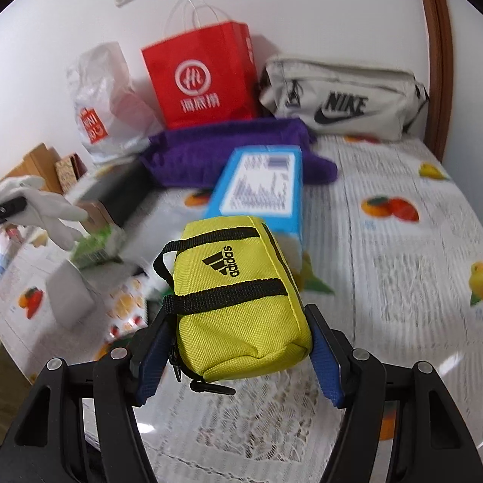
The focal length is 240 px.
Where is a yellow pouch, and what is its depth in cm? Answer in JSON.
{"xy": [236, 303], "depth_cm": 10.0}
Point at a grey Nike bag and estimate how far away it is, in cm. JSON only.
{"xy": [346, 97], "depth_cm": 35.6}
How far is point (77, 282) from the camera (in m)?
0.23
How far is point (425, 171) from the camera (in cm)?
30.0
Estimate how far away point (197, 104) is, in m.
0.46
